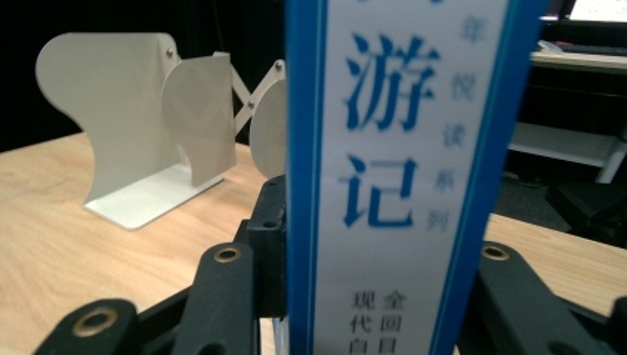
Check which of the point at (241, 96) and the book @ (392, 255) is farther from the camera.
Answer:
point at (241, 96)
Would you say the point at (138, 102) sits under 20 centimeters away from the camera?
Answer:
no
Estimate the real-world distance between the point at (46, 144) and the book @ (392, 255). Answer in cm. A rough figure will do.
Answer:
62
